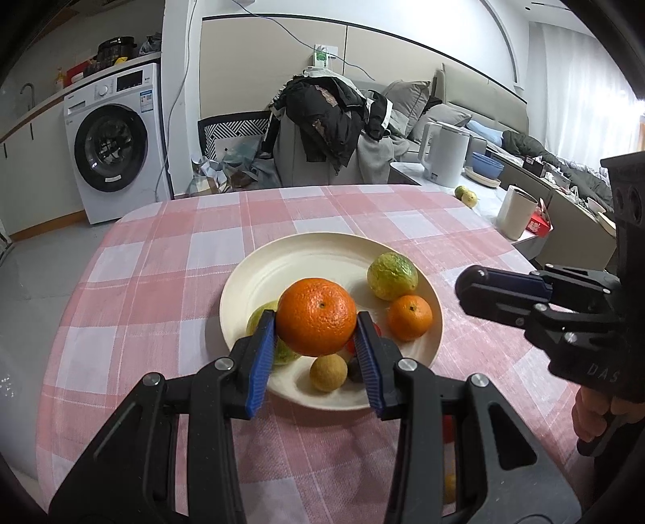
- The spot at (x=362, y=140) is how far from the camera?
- It's about 110.4 cm away.
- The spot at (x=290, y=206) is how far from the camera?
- It's about 38.7 cm away.
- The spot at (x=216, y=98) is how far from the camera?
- It's about 136.9 cm away.
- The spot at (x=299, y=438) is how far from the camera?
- It's about 13.4 cm away.
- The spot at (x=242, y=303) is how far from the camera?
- It's about 21.3 cm away.
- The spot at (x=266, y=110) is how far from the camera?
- It's about 151.5 cm away.
